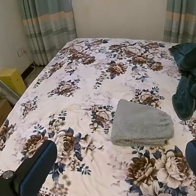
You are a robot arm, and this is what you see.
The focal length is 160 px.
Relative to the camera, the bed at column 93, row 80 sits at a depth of 117.0cm.
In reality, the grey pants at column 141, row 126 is 32.4cm wide.
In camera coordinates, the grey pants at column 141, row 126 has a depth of 78.0cm.
